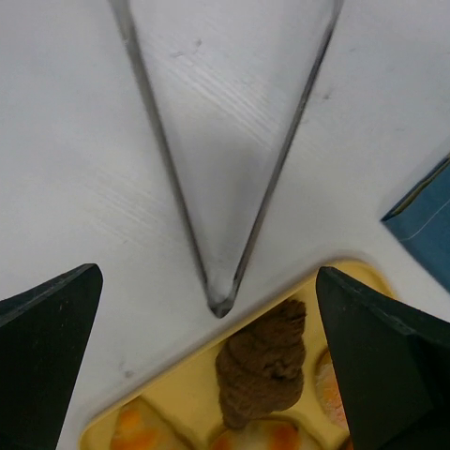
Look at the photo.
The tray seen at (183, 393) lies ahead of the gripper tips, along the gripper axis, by 1 centimetre.
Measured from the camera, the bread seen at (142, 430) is 30 centimetres away.
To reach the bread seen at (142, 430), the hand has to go left.
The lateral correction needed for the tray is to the left.
